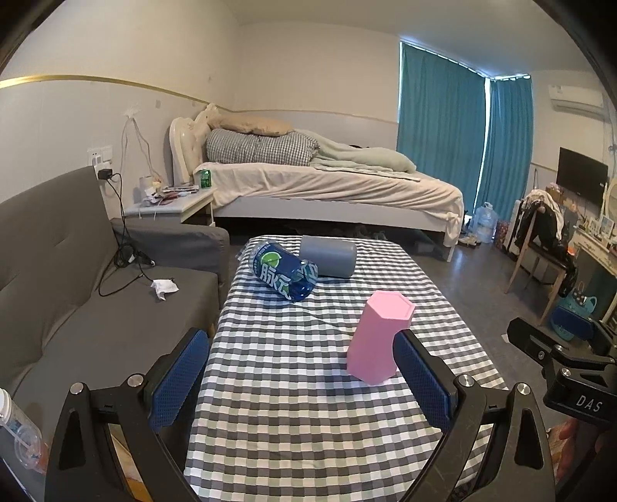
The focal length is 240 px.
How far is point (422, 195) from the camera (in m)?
1.433
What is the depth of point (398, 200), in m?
1.460
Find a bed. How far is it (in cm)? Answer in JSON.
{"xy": [328, 185], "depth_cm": 145.9}
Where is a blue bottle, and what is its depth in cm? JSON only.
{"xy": [283, 272], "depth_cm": 35.2}
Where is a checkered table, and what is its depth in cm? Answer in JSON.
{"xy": [292, 405], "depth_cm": 21.7}
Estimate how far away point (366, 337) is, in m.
0.229
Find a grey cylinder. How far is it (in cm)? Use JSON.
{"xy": [328, 255], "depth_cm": 41.9}
